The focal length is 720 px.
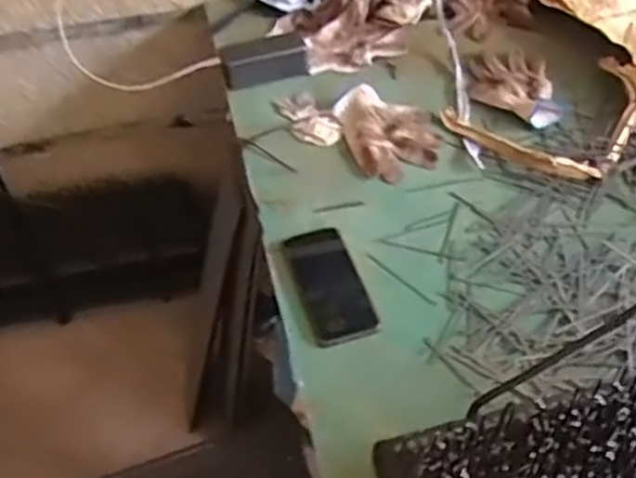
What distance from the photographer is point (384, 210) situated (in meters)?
0.969

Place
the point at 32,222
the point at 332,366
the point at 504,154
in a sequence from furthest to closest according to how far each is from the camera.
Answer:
the point at 32,222 → the point at 504,154 → the point at 332,366

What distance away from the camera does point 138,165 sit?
154.9 cm

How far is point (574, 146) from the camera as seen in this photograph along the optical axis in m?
1.034

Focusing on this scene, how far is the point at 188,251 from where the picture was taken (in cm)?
150.7

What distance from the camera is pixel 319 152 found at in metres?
1.042

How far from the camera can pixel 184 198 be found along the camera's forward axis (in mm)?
1596

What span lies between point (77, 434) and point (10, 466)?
12.6cm

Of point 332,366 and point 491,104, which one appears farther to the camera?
point 491,104

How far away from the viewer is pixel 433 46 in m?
1.193

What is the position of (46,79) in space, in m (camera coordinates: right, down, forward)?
(-0.509, -0.299, 1.384)

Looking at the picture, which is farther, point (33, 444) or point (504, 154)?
point (33, 444)

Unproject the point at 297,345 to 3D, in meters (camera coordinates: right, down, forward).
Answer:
(-0.023, 0.119, 0.813)

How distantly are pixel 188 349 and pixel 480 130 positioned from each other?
31.30 inches

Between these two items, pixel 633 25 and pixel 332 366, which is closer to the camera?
pixel 332 366

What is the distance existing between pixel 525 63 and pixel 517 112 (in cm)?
13.9

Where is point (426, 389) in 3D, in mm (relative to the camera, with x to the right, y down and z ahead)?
(118, 163, 780)

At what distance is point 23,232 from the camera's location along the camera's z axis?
4.545 ft

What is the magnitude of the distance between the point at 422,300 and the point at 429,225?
0.408ft

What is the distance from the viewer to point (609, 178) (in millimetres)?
980

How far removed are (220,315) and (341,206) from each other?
407 mm

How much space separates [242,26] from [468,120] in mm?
440

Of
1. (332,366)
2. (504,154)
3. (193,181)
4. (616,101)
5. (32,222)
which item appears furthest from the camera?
(193,181)
